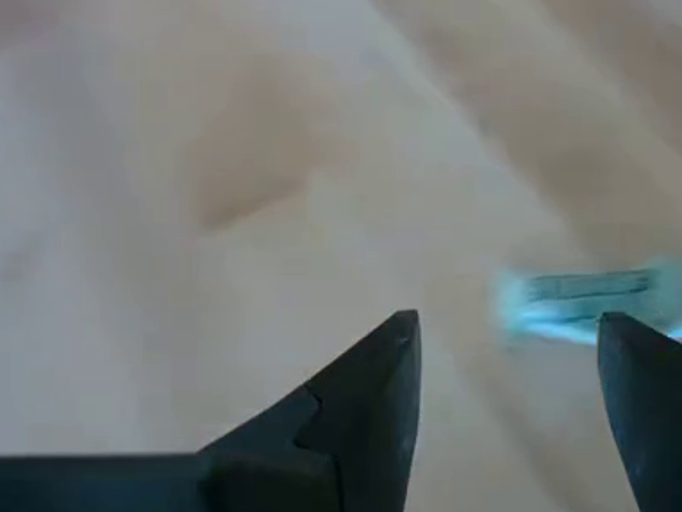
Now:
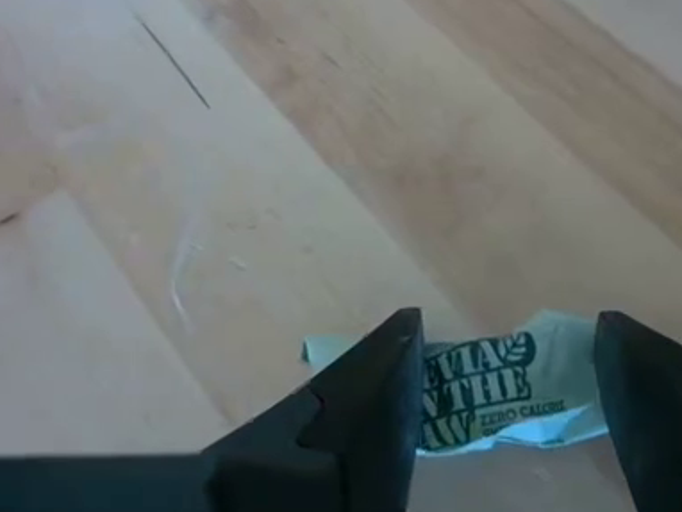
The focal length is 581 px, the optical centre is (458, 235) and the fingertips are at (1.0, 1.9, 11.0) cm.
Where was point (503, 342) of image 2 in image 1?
[624, 276]
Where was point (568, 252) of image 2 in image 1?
[669, 223]
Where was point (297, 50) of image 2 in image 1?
[475, 69]
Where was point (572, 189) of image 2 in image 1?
[675, 178]
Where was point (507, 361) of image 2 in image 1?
[622, 290]
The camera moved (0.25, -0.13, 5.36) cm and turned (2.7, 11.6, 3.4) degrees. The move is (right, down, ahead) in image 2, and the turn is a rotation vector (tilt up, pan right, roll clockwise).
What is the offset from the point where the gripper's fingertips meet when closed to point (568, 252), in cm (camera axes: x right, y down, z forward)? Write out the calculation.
Match in image 1: (669, 223)
Lens distortion: small, but the shift is too small to rely on once the turn is undone
Depth by eye ~ 11.9 cm
Right of the camera = (x - centre x) * depth / focal length = (568 - 458) * 11.9 / 581 = 2.3 cm
Down from the camera = (y - centre y) * depth / focal length = (252 - 235) * 11.9 / 581 = 0.3 cm
From the fingertips = (right, down, depth) - fingertips = (2.3, 0.3, 11.9) - (1.0, 1.9, 11.0) = (1.3, -1.6, 0.9) cm
If I closed now, would that point be between the fingertips? maybe
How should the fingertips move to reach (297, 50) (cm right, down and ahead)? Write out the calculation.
Match in image 1: (475, 69)
Lens distortion: small
Corrected for the turn = (475, 69) rotated by (-2.7, -11.6, -3.4) degrees = (348, 99)
Parallax in x = 348 - 297 = 51 px
Pixels from centre = 348 - 458 = -110 px
Depth = (focal length * move right - pixels from centre * move ahead) / parallax = (581 * 0.25 - (-110) * 5.36) / 51 = (145.25 - (-589.6)) / 51 = 734.85 / 51 = 14.4 cm
Right of the camera = (x - centre x) * depth / focal length = (297 - 458) * 14.4 / 581 = -4.0 cm
Down from the camera = (y - centre y) * depth / focal length = (50 - 235) * 14.4 / 581 = -4.6 cm
From the fingertips = (right, down, depth) - fingertips = (-4.0, -4.6, 14.4) - (1.0, 1.9, 11.0) = (-5.0, -6.5, 3.4) cm
If I closed now, would that point be between the fingertips? no
